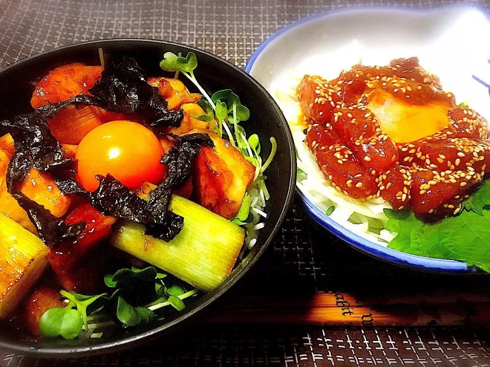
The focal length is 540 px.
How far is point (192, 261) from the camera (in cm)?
20.7
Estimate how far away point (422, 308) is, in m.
0.260
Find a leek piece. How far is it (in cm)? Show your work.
Location: (189, 246)
Opposite edges: (112, 238), (239, 250)
Size in the image = sqrt((239 - 112)^2 + (250 - 238)^2) = 128 px
True size ≈ 4.9 cm
Distance = focal length * true size / size in the image = 540 * 4.9 / 128 = 20.7 cm
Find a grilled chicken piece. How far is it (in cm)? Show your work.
Location: (221, 177)
Opposite edges: (215, 134), (226, 217)
Size in the image = sqrt((226 - 215)^2 + (217 - 134)^2) = 84 px
True size ≈ 3.5 cm
Distance = focal length * true size / size in the image = 540 * 3.5 / 84 = 22.5 cm
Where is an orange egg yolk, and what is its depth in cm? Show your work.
Location: (120, 155)
Opposite edges: (75, 157), (163, 153)
Size in the image = sqrt((163 - 75)^2 + (157 - 153)^2) = 88 px
True size ≈ 3.6 cm
Distance = focal length * true size / size in the image = 540 * 3.6 / 88 = 22.1 cm
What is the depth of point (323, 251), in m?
0.284
